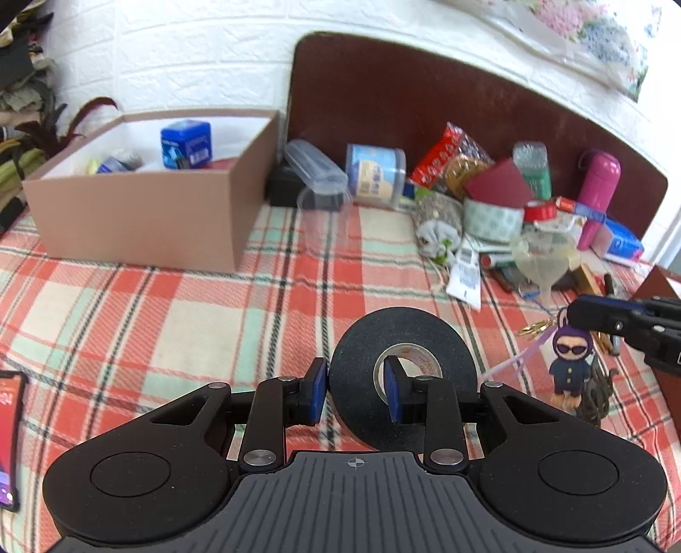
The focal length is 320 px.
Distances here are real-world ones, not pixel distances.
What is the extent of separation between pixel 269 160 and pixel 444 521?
0.44 m

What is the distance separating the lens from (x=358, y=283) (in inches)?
13.47

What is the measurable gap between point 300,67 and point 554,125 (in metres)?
0.43

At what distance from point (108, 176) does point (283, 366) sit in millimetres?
247

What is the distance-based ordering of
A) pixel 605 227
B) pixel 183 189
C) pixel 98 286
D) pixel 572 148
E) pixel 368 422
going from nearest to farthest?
pixel 368 422
pixel 183 189
pixel 98 286
pixel 572 148
pixel 605 227

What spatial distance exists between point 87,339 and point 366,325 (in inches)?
10.86

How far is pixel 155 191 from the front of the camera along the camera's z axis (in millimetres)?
243

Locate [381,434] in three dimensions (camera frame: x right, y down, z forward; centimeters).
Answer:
(1.3, 6.5, 13.0)

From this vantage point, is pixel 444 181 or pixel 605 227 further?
pixel 605 227

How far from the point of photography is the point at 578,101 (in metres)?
0.39

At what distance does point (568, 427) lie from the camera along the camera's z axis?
0.06 metres

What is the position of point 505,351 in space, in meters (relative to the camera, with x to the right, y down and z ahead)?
(0.162, 0.067, 0.306)

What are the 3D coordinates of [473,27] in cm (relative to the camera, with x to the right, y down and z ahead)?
(18.2, -39.4, 33.2)

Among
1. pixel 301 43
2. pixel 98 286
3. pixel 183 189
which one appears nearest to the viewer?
pixel 183 189

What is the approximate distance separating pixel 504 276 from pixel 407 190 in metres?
0.19

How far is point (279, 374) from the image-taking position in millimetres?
252

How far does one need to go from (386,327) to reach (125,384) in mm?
226

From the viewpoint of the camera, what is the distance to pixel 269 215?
0.41m

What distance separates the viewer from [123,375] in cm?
21.4

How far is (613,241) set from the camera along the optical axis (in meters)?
0.46

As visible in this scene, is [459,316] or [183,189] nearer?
[183,189]

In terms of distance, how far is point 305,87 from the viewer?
39.4 cm

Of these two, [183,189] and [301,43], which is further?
[301,43]
